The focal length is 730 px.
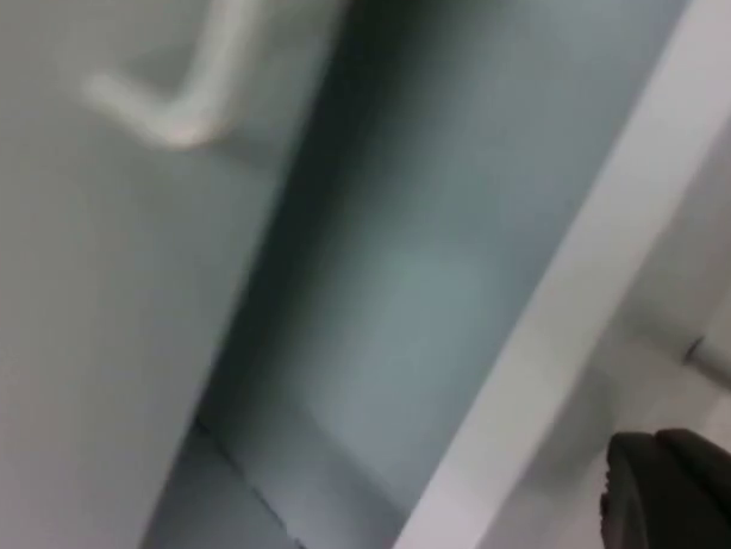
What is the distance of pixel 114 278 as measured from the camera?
12.5cm

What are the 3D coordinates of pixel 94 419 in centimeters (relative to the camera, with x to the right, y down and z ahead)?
(-4.9, 2.7, 13.4)

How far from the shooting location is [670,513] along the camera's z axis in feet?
0.29

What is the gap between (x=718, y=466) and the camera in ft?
0.34

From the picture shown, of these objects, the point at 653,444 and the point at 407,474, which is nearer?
the point at 653,444

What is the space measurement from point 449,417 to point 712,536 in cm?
11.5

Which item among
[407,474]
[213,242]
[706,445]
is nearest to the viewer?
[706,445]

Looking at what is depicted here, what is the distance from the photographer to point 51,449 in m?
0.13

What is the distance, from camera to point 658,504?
0.09 meters

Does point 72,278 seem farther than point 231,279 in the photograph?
No

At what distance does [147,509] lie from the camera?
15.3 centimetres

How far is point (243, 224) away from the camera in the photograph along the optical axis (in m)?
0.14

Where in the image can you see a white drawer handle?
(183, 98)

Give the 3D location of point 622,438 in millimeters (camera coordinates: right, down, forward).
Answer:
(40, 25, 114)

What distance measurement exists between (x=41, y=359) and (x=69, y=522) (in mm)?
38

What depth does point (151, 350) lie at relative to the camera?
5.37 inches

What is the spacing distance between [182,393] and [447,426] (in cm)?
8.0

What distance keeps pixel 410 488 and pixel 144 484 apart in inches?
3.17
